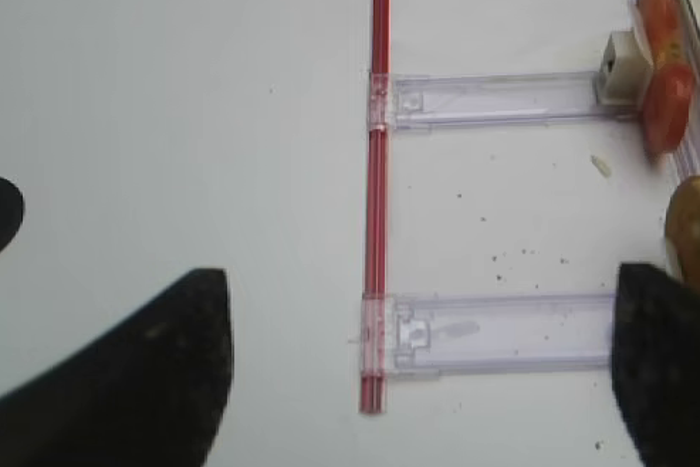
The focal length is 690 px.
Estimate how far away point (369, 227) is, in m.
0.368
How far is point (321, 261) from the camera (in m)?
0.358
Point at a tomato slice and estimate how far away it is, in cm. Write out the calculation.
Pixel: (669, 92)
Edges: (657, 156), (674, 63)
Apparent span = √((674 - 657)² + (156 - 63)²) = 95 px
Actual span ≈ 4.8 cm
Distance from the camera = focal length · actual span / apparent span = 690 · 4.8 / 95 = 34.9 cm
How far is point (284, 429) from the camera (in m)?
0.315
